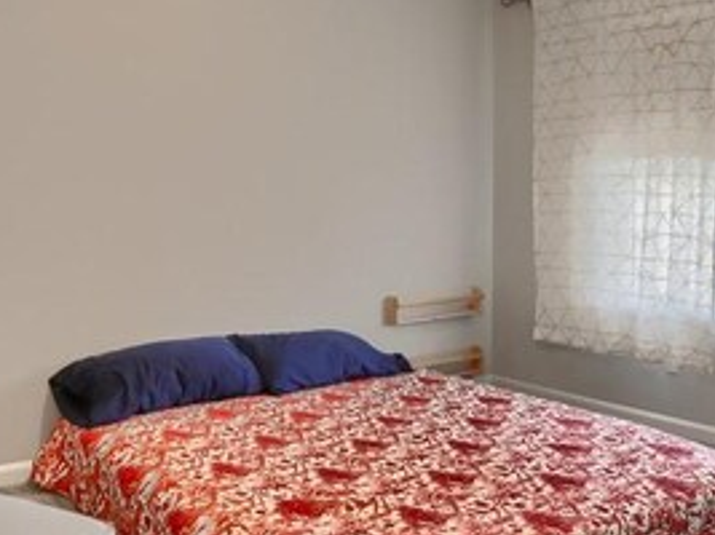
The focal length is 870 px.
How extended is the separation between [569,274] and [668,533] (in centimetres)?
232

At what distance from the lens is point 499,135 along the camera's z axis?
537 cm

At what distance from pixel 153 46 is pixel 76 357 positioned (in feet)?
4.74

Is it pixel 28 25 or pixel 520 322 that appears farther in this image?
pixel 520 322

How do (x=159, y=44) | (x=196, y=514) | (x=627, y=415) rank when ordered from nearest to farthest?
(x=196, y=514) → (x=159, y=44) → (x=627, y=415)

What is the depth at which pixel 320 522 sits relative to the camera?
97.4 inches

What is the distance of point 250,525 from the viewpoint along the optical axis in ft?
8.02

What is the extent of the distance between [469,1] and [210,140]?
2.04 meters

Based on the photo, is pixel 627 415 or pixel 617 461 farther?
pixel 627 415

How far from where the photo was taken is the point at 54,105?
3574 millimetres

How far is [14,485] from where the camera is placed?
3.55 meters

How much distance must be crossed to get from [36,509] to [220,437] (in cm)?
95

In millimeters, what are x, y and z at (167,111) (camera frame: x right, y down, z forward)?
(-897, -737, 3943)

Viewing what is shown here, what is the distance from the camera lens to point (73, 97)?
11.9 ft

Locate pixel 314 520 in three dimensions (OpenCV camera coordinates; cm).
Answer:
(-13, 69, 249)

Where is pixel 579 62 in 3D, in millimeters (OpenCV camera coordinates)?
(1196, -1131, 4798)

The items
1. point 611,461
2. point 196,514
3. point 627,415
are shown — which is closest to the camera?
point 196,514

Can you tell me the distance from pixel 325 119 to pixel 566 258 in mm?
1542

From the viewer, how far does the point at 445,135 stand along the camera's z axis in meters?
5.17

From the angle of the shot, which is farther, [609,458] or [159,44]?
[159,44]

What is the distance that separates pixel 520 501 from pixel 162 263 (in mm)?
2028

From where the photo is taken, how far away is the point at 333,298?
4.71m

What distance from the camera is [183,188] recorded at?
4.04 m
